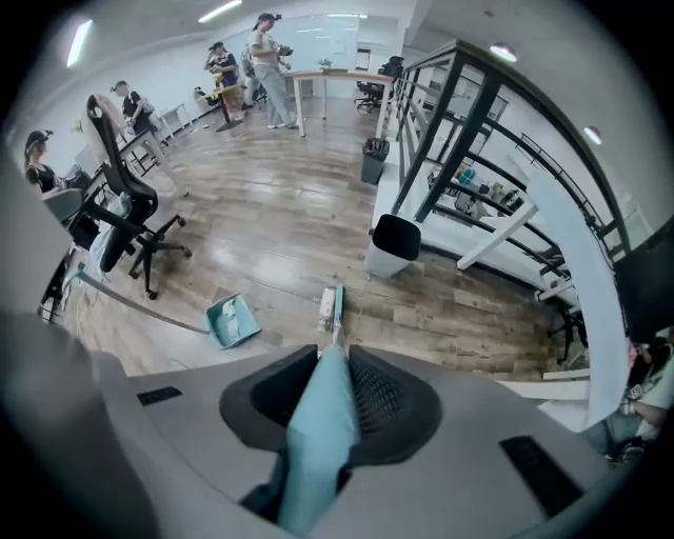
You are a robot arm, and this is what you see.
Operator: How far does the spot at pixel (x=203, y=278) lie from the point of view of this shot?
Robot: 0.823 m
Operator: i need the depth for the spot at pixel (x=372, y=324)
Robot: 0.767 m
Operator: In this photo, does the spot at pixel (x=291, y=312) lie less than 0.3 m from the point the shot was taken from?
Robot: no
